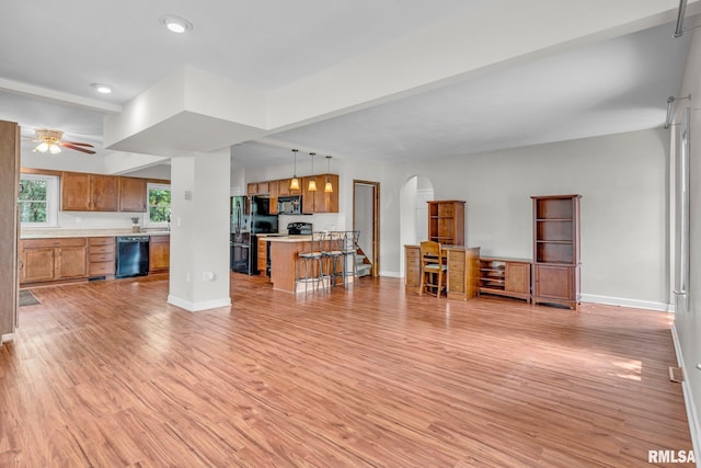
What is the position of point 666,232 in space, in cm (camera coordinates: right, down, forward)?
(417, -1, 484)

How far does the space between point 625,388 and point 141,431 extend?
3136 mm

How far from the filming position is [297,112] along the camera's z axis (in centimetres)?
350

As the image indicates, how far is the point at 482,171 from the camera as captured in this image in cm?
654

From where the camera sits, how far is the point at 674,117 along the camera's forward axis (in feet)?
13.8

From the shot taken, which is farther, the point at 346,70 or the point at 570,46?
the point at 346,70

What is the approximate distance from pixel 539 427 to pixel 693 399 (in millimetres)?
901

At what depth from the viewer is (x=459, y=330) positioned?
399 cm

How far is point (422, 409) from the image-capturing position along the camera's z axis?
2281 mm

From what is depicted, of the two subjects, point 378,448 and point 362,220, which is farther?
point 362,220

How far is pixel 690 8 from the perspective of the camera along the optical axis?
5.58 feet

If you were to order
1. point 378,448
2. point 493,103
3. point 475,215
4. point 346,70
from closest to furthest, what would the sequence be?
point 378,448, point 346,70, point 493,103, point 475,215

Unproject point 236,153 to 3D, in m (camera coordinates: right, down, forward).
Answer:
(-2.20, -1.54, 7.05)

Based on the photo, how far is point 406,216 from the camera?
26.3 ft

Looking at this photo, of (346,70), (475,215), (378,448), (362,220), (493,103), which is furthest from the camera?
(362,220)

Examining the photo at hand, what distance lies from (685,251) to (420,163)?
5205 millimetres

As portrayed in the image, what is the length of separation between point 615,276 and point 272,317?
4819 millimetres

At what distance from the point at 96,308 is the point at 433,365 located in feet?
14.8

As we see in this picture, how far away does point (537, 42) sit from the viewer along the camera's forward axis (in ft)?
6.93

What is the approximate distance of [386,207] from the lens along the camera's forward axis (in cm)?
797

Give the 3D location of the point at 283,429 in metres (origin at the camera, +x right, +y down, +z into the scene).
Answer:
(-0.38, 1.09, 2.06)

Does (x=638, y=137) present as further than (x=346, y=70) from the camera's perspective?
Yes

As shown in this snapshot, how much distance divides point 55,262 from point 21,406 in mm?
5394
